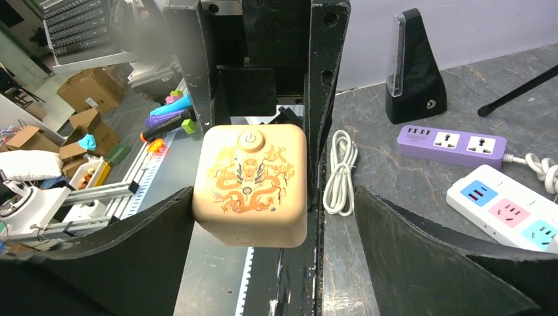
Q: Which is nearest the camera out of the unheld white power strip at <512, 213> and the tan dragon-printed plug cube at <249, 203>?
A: The tan dragon-printed plug cube
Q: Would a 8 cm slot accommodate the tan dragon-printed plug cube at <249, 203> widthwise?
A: Yes
